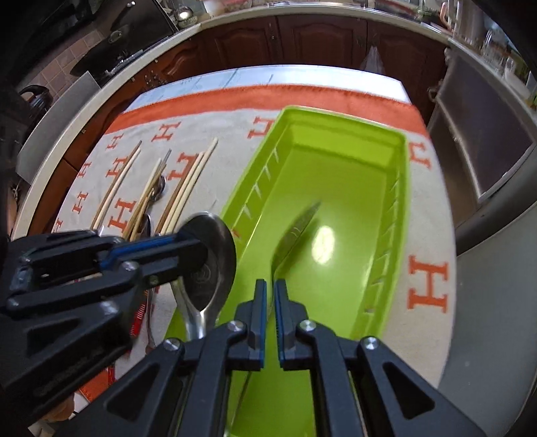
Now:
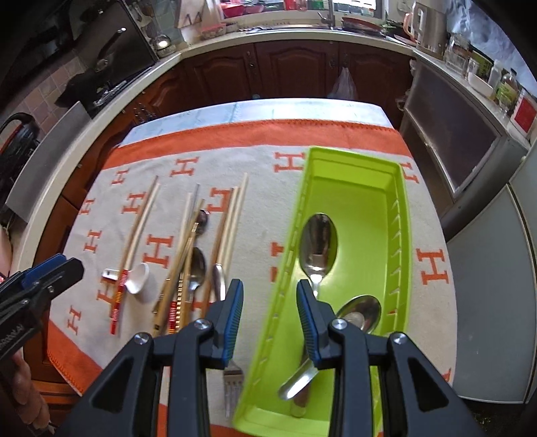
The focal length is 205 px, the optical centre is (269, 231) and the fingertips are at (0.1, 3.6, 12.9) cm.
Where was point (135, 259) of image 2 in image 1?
[103, 221]
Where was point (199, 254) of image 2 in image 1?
[147, 221]
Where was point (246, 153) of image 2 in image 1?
[225, 118]
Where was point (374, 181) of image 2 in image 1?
[372, 156]
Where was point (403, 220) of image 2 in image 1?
[401, 208]
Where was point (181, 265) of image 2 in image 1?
[130, 231]
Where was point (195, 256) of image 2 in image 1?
[144, 223]
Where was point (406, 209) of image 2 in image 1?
[406, 194]
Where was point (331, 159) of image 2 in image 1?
[315, 124]
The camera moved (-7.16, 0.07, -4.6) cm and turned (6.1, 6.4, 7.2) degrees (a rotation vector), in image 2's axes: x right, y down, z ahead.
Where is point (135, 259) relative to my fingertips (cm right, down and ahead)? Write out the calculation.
In image 1: (103, 221)
Lens distortion: too large to triangulate
Depth by eye ≈ 24.0 cm
Right of the camera ≈ -18.7 cm
Down from the camera ≈ 3.9 cm
Offset = (right, down, depth) − fingertips = (-18.7, 3.9, 24.0) − (0.1, 3.6, 12.9) = (-18.8, 0.3, 11.1) cm
Would the fingertips close on that exact spot? no
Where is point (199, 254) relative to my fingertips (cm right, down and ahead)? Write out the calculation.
In image 1: (147, 221)
Lens distortion: too large to triangulate
Depth by eye ≈ 22.1 cm
Right of the camera ≈ -7.8 cm
Down from the camera ≈ 2.5 cm
Offset = (right, down, depth) − fingertips = (-7.8, 2.5, 22.1) − (0.1, 3.6, 12.9) = (-7.9, -1.1, 9.2) cm
Would the fingertips close on that exact spot? no
